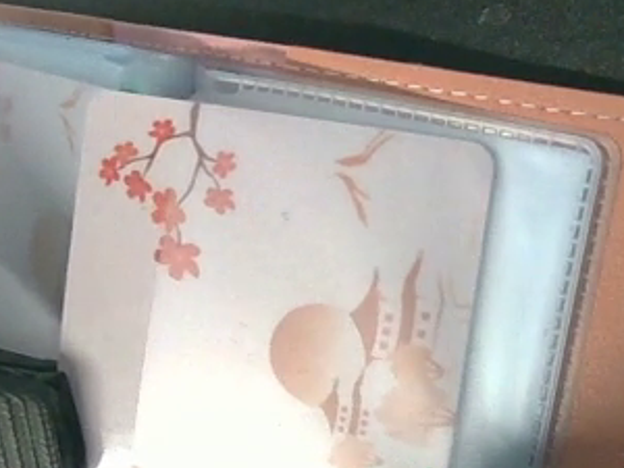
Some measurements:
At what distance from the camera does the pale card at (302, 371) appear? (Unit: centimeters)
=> Roughly 10.7 cm from the viewpoint.
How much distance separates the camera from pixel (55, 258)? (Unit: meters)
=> The depth is 0.140 m.
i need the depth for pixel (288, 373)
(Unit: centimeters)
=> It's roughly 10.8 cm from the lens.
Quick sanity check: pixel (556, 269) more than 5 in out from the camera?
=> No.
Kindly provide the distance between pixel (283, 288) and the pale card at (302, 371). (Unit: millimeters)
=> I get 11 mm.
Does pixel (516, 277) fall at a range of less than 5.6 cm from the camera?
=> No.
